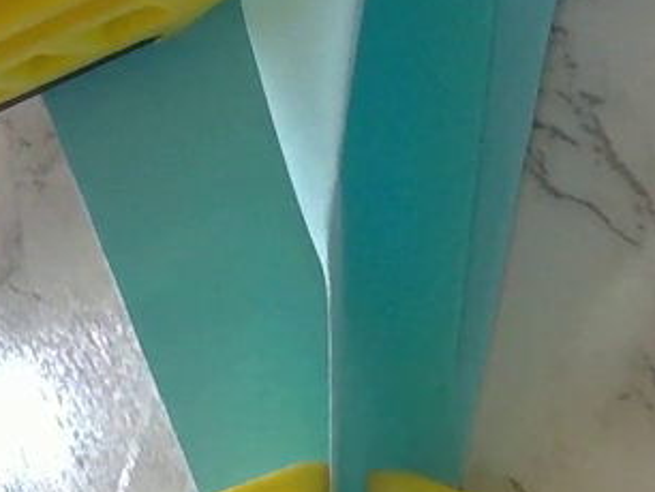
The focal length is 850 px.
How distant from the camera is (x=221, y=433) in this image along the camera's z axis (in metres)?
0.118

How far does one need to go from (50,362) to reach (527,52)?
0.353 ft

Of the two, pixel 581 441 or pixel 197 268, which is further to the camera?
pixel 197 268

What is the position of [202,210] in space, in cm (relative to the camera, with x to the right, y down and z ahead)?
(-1.7, -0.5, 11.7)

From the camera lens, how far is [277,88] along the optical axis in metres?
0.103

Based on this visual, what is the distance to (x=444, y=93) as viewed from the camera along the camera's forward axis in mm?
86

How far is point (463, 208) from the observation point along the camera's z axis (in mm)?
87

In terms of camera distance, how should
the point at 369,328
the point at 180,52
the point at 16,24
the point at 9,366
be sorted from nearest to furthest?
the point at 16,24 → the point at 369,328 → the point at 180,52 → the point at 9,366

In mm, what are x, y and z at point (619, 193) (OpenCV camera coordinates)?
(27, -5, 78)

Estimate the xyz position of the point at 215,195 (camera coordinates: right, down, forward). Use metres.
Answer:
(-0.015, -0.007, 0.115)

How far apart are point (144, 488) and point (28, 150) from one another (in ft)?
0.212

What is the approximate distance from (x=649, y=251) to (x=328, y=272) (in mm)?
37

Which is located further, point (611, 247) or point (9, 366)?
point (9, 366)

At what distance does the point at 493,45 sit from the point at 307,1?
24 millimetres

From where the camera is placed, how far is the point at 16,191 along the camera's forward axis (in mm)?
159

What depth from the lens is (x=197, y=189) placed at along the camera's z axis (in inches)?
4.59

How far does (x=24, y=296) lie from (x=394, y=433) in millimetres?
92

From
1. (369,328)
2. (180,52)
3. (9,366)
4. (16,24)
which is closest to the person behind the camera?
(16,24)

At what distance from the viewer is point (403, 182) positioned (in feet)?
0.295

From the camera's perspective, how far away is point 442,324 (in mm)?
90

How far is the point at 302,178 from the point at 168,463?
0.176 ft

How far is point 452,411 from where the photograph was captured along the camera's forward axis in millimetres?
91

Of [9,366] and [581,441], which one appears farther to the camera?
[9,366]
